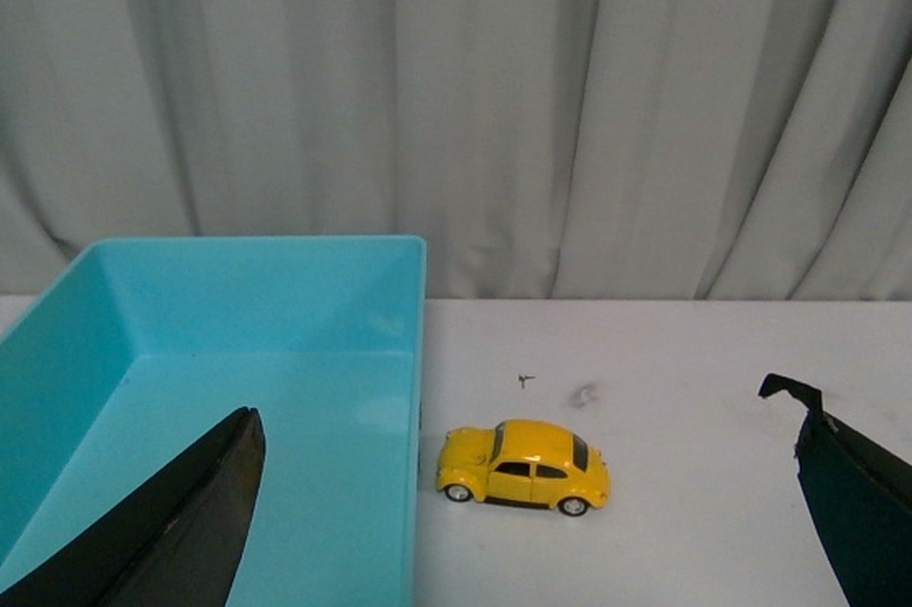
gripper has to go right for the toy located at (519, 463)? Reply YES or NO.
YES

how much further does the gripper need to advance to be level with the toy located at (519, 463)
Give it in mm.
Roughly 201 mm

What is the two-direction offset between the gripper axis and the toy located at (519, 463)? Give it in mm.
27 mm right, 220 mm down

